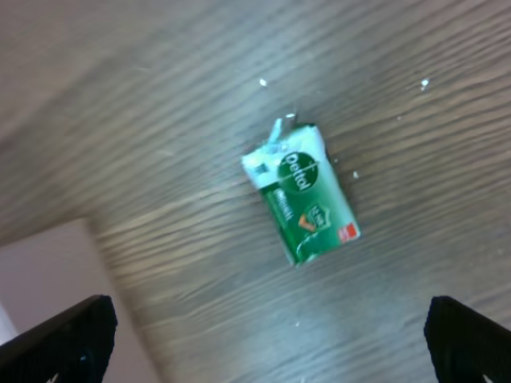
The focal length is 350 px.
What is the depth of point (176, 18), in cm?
24.5
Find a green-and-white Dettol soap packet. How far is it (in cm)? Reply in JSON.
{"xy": [287, 168], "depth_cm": 23.4}
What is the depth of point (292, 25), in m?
0.241
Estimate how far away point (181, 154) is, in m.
0.266
